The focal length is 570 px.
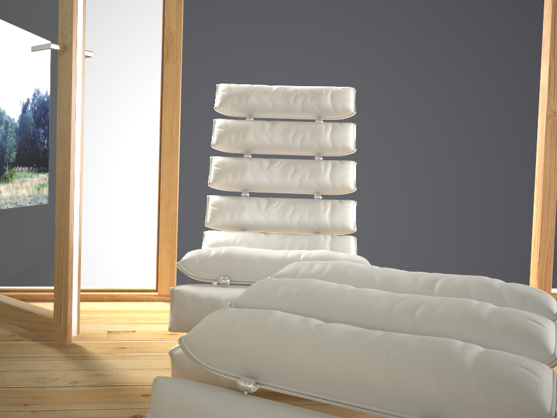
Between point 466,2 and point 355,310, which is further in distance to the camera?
point 466,2

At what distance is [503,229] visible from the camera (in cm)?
286

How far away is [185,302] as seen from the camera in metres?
1.51

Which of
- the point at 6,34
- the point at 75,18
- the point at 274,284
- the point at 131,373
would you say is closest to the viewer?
the point at 274,284

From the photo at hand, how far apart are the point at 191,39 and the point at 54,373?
1.56m

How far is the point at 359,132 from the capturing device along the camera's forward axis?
271 centimetres

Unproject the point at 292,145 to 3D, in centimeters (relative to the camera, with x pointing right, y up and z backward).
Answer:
(5, 25, -219)

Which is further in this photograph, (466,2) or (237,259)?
(466,2)

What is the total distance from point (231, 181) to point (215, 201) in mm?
101

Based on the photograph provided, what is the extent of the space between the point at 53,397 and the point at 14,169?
0.94m

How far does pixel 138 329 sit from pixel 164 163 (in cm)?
78

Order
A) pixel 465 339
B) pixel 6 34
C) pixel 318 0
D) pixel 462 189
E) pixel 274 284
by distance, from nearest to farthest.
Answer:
1. pixel 465 339
2. pixel 274 284
3. pixel 6 34
4. pixel 318 0
5. pixel 462 189

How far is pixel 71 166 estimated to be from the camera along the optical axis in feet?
6.10

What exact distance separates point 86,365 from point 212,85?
1.37 metres

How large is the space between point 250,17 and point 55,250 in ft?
4.52

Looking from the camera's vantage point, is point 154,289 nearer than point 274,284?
No

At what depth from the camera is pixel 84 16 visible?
1878 mm

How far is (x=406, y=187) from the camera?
2.77 m

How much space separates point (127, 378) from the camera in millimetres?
1672

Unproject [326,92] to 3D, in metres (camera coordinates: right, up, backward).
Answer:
(0.19, 0.46, -2.24)

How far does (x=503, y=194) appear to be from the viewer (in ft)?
9.34

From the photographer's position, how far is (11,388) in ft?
5.15

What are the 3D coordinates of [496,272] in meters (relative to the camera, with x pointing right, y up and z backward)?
(1.09, -0.32, -2.87)
